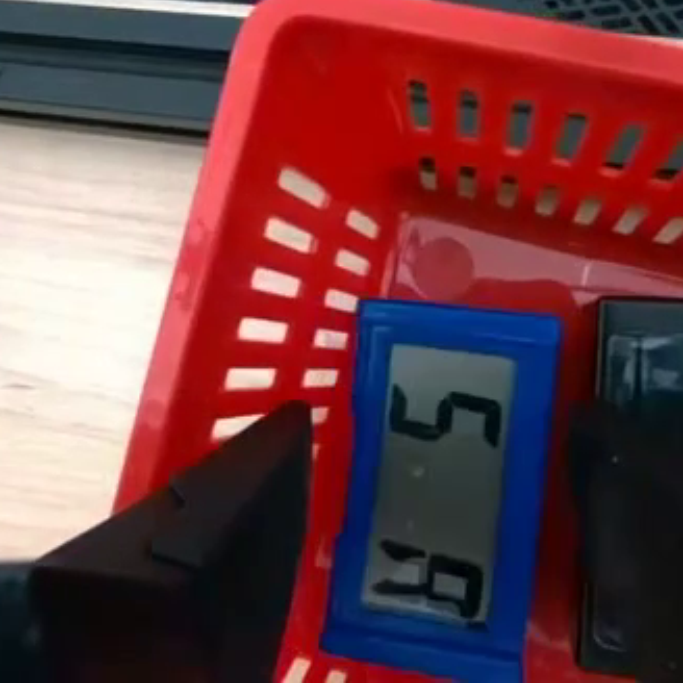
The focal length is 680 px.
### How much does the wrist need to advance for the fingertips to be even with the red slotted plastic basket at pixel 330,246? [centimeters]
Still 1.7 cm.

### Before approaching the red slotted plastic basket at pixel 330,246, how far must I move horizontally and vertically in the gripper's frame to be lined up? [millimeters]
Move the gripper 18 mm left and 25 mm up.

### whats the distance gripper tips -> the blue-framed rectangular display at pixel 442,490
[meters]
0.011 m.

